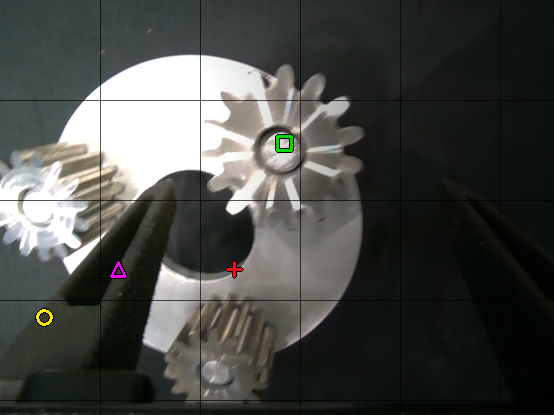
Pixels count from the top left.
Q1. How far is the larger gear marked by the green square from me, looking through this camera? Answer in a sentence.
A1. The camera's distance to the larger gear marked by the green square comes out to 11.3cm.

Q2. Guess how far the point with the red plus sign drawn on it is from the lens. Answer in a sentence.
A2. The point with the red plus sign drawn on it appears at a camera distance of 16.7cm.

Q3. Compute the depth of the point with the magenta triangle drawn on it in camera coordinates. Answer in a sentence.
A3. Relative to the camera, the point with the magenta triangle drawn on it sits at a depth of 8.7cm.

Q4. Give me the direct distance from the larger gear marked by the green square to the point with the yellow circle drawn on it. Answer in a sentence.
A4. The distance of the larger gear marked by the green square from the point with the yellow circle drawn on it is about 7.5cm.

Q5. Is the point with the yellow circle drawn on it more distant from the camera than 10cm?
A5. no

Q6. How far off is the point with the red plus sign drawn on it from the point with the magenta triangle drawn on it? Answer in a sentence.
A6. As the crow flies, the point with the magenta triangle drawn on it to the point with the red plus sign drawn on it is 8.3cm.

